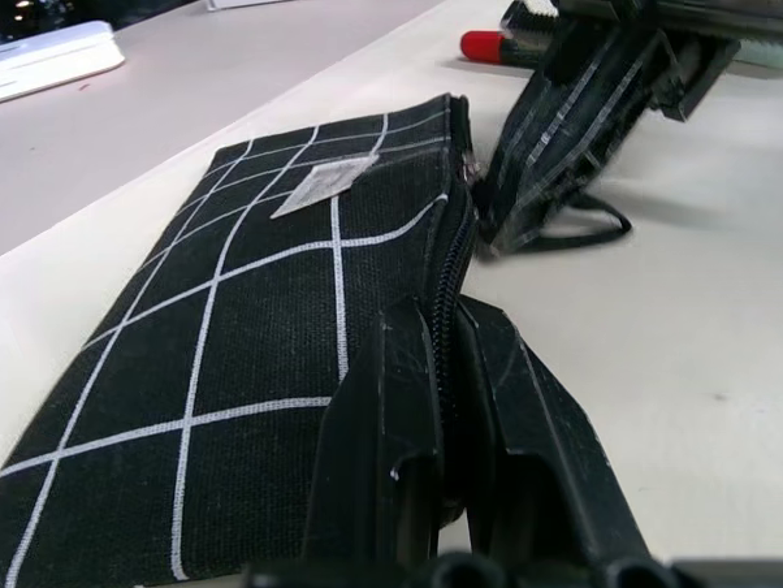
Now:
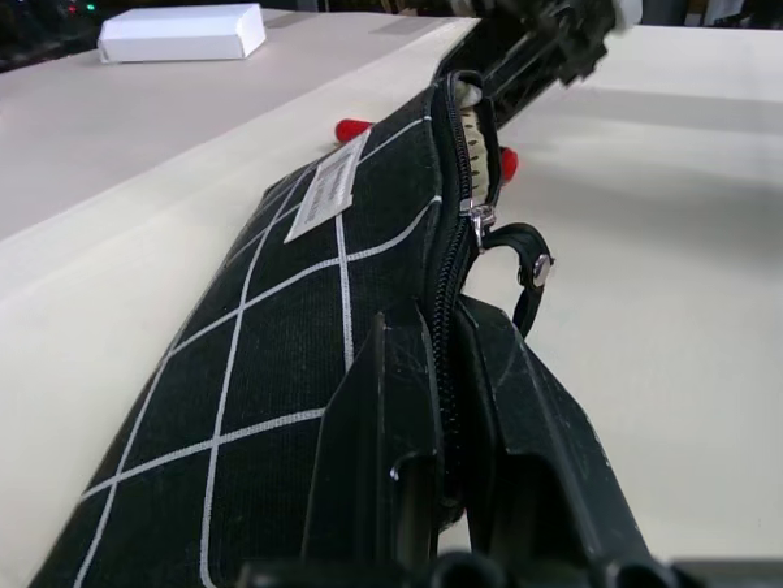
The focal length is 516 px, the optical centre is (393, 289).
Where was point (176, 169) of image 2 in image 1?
[293, 94]
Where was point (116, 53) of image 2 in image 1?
[221, 0]
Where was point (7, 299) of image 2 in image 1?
[156, 213]
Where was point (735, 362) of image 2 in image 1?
out of view
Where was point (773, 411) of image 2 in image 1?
out of view
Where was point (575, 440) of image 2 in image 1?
on the gripper
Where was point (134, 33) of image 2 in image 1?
out of view
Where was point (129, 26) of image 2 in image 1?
out of view
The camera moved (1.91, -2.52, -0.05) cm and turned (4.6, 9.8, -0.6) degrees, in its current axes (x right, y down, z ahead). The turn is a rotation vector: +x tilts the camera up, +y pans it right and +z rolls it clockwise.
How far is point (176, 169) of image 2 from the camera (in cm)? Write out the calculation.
In image 1: (293, 94)
Lens distortion: small
Without the rotation = (293, 94) rotated by (-4.6, -9.8, 0.6) degrees = (203, 130)
Shift in y = 130 - 169 = -39 px
Pixels from centre = 130 - 289 = -159 px
Depth = (focal length * move down - pixels from centre * move ahead) / shift = (516 * (-2.52) - (-159) * (-0.05)) / (-39) = (-1300.32 - 7.95) / (-39) = -1308.27 / (-39) = 33.5 cm
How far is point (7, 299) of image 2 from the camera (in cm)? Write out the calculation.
In image 1: (156, 213)
Lens distortion: too large to triangulate
Estimated depth ≈ 23.8 cm
